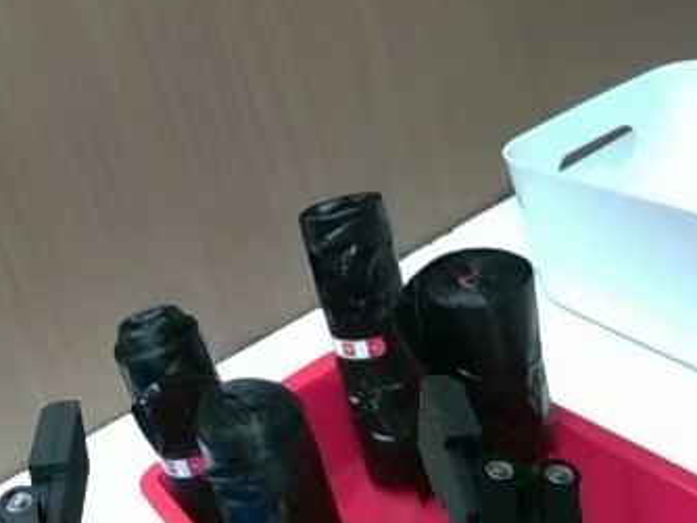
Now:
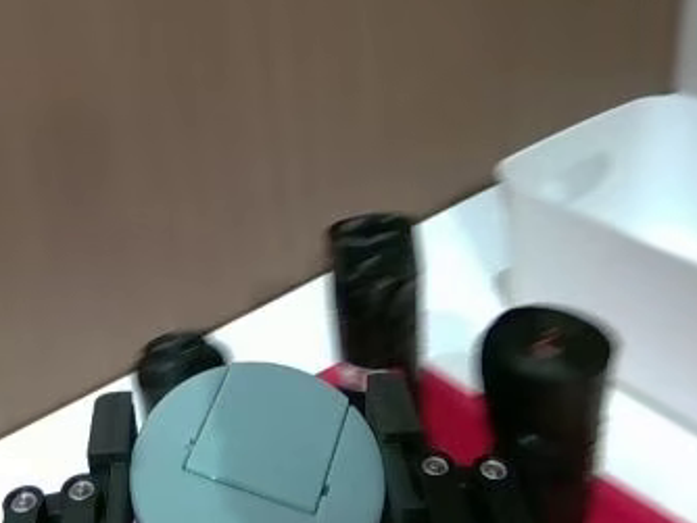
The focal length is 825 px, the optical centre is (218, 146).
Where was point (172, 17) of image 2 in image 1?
[173, 47]
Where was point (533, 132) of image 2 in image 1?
hidden
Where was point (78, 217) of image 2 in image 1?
[110, 237]
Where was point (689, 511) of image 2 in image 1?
out of view
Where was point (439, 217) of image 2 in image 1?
[485, 214]
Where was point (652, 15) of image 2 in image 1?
out of view
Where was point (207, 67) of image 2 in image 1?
[215, 89]
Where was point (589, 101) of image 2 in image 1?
hidden
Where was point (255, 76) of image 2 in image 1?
[264, 92]
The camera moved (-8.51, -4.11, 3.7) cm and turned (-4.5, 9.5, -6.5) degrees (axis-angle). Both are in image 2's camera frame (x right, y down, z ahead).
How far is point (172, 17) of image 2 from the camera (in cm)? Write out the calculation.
Match in image 1: (173, 47)
Lens distortion: small
Without the rotation = (173, 47) rotated by (4.5, -9.5, 6.5) degrees = (48, -35)
Disparity in x = 48 - 172 = -124 px
Pixels from centre = 48 - 218 = -170 px
Depth = (focal length × move right - pixels from centre × move ahead) / disparity = (825 × (-8.51) - (-170) × 3.7) / (-124) = (-7020.75 - (-629)) / (-124) = -6391.75 / (-124) = 51.5 cm
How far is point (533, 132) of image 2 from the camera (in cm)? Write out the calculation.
Match in image 1: hidden, so can't triangulate
Depth ≈ 77.1 cm
